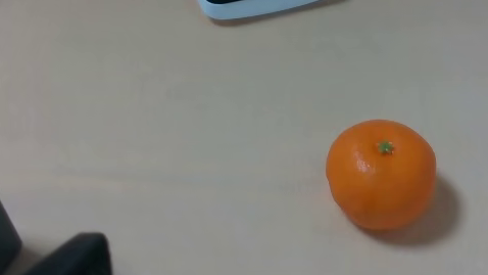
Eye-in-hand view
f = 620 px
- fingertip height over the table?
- About 0.268 m.
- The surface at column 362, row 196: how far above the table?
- About 0.042 m.
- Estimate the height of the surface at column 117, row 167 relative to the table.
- About 0.000 m.
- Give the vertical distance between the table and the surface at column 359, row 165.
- About 0.052 m.
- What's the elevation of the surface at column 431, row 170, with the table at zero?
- About 0.048 m.
